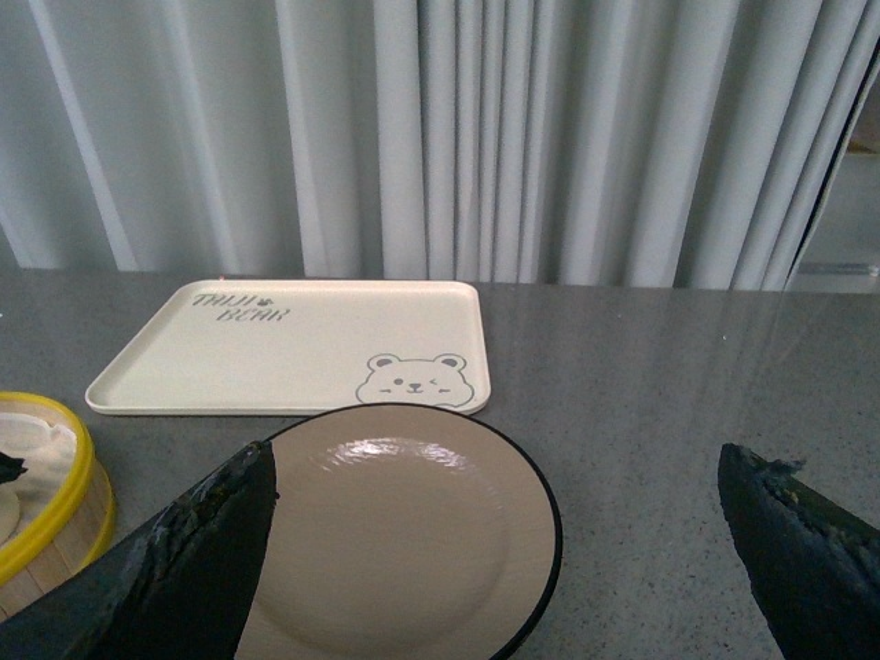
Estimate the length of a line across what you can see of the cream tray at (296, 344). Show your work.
Physical size: about 38.1 cm
Edge pixels: (124, 347), (486, 347)
Apparent size = 486 - 124 = 362 px
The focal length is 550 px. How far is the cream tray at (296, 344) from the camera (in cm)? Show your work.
Distance = focal length * physical size / apparent size = 550 * 38.1 / 362 = 57.9 cm
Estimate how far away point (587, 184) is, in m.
0.672
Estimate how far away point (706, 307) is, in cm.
69.2
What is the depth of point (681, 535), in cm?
38.1
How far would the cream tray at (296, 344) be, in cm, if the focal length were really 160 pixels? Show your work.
Distance = focal length * physical size / apparent size = 160 * 38.1 / 362 = 16.8 cm
